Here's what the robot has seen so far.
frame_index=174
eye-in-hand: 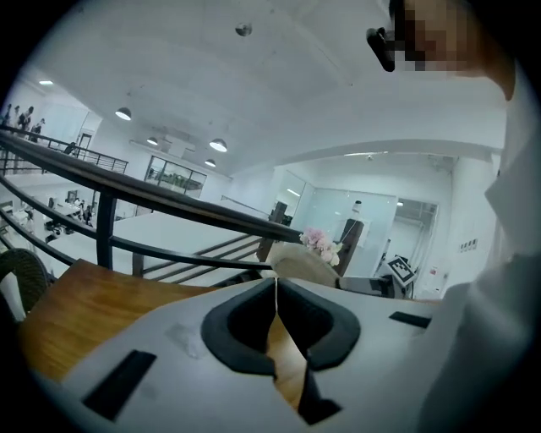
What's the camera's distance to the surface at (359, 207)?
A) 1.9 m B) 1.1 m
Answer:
B) 1.1 m
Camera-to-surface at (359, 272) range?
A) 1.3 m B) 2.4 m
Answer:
B) 2.4 m
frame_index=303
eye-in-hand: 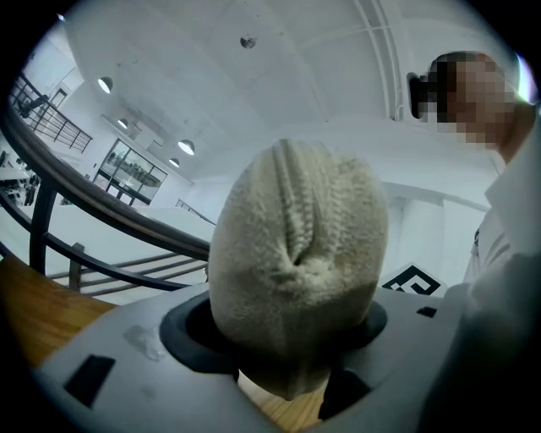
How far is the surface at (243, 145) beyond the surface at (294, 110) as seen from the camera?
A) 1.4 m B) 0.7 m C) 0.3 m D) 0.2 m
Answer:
A) 1.4 m
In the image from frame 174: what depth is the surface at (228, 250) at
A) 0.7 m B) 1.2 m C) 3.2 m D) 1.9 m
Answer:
D) 1.9 m
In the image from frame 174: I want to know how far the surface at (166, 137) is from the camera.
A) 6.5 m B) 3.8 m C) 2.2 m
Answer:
B) 3.8 m
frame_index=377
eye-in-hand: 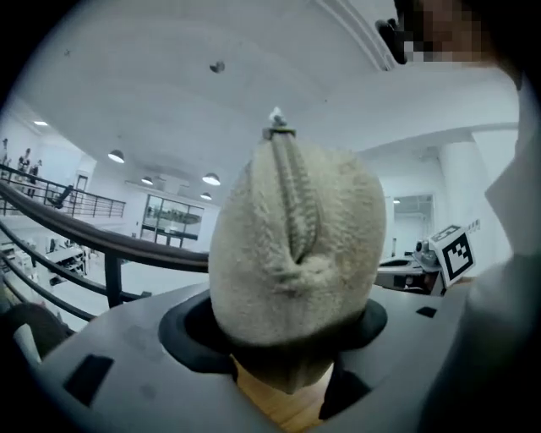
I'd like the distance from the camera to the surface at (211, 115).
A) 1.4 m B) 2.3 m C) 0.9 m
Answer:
B) 2.3 m
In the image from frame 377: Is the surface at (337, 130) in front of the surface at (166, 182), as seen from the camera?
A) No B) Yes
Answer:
B) Yes
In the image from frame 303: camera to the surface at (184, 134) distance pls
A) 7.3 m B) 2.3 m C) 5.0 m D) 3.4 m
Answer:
D) 3.4 m
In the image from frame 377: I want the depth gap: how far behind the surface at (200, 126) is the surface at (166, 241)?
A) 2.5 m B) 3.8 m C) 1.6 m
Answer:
A) 2.5 m
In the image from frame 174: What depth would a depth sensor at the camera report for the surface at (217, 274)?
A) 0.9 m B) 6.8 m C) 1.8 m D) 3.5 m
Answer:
C) 1.8 m
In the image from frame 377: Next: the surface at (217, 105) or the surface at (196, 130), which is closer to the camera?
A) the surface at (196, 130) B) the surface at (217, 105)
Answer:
B) the surface at (217, 105)
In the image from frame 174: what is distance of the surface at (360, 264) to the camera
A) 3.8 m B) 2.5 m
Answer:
B) 2.5 m
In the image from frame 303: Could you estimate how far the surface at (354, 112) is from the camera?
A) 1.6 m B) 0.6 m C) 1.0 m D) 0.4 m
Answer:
A) 1.6 m
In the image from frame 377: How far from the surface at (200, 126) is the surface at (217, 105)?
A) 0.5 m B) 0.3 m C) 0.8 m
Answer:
C) 0.8 m
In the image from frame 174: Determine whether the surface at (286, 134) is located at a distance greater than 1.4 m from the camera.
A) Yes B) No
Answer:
A) Yes
